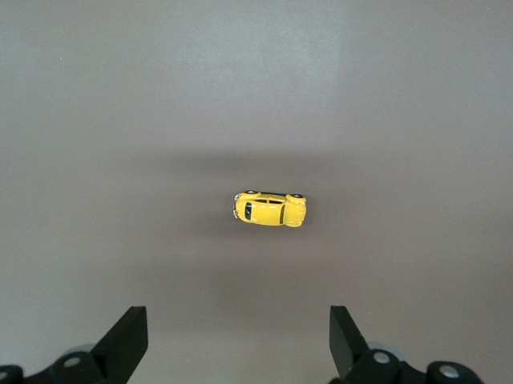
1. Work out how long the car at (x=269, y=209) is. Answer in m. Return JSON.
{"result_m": 0.109}
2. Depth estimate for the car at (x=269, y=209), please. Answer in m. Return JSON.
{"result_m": 0.445}
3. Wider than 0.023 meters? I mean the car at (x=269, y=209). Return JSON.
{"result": true}
